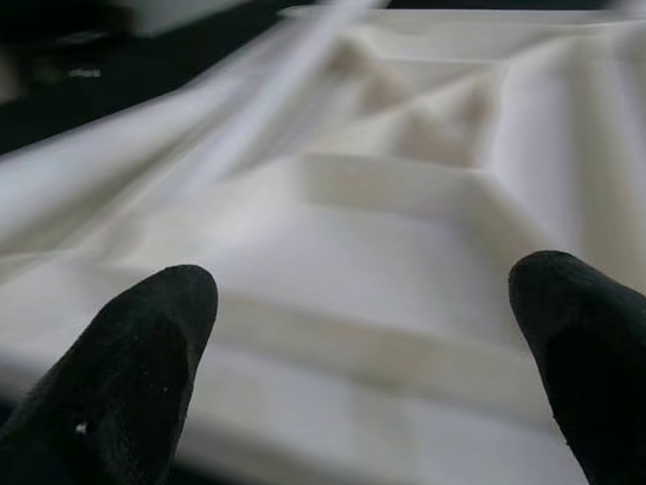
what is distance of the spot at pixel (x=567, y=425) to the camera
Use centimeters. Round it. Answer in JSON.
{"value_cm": 8}

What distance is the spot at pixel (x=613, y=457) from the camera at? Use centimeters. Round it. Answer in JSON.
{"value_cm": 7}

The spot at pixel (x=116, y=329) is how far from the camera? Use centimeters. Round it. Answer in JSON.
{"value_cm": 7}

